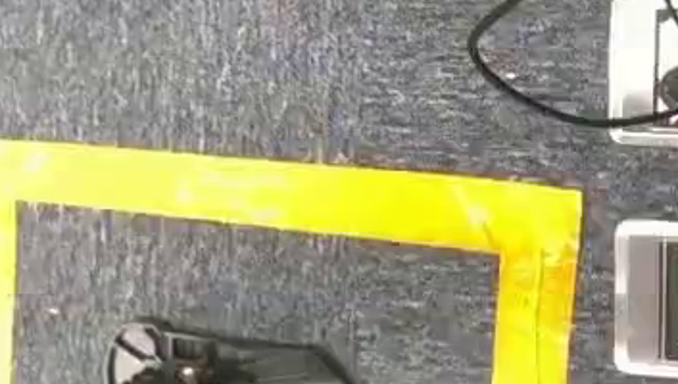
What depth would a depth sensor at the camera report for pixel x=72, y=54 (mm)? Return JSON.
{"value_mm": 762}
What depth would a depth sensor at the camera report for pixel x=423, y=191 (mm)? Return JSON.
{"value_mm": 677}
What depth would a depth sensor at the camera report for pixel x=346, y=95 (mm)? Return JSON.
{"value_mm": 688}
